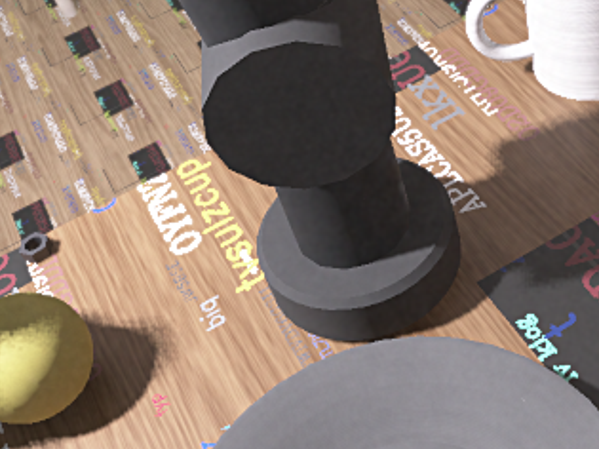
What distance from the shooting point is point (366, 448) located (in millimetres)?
483

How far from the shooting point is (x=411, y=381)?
1.599ft

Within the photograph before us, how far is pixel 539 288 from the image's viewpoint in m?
0.521

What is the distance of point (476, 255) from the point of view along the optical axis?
21.48 inches

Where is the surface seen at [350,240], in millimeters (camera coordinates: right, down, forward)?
(25, 8, 502)

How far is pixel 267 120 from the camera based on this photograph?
42.5 centimetres

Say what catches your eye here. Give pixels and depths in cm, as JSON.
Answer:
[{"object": "mug", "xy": [586, 19], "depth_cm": 55.5}]

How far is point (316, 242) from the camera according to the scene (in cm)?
50.8

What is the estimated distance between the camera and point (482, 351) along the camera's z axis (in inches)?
18.80

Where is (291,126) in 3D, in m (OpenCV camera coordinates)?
(-0.003, -0.041, 0.428)

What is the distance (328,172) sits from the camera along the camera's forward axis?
0.449 m
